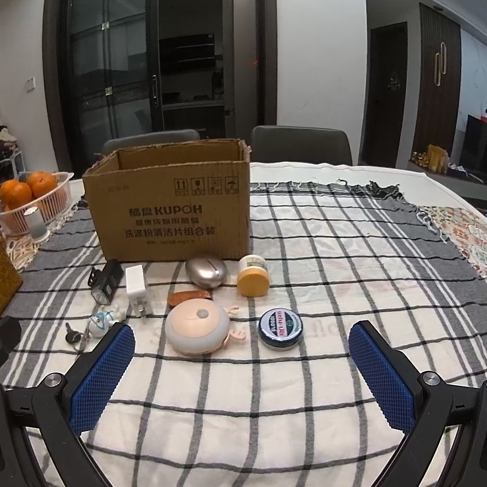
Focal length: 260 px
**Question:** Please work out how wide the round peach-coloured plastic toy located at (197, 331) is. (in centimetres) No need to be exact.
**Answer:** 7

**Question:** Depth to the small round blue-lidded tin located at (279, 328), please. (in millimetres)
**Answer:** 262

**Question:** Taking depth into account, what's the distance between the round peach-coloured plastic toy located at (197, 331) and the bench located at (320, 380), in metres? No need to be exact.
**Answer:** 0.13

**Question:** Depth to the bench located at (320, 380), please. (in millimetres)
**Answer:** 226

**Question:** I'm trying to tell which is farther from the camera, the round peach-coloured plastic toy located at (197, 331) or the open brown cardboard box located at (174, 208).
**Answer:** open brown cardboard box

